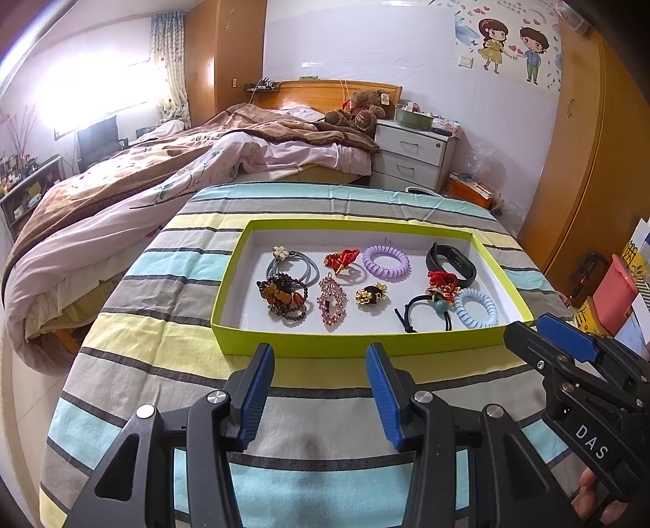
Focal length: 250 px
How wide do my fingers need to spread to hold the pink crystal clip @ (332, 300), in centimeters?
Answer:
2.7 cm.
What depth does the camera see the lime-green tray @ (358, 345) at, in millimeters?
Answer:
167 mm.
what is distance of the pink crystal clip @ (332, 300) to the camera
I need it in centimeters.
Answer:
22.1 cm.
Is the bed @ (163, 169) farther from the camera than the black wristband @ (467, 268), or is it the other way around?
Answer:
The bed.
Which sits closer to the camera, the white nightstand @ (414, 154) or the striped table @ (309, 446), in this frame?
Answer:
The striped table.
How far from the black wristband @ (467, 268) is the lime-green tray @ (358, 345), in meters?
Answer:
0.178 m.
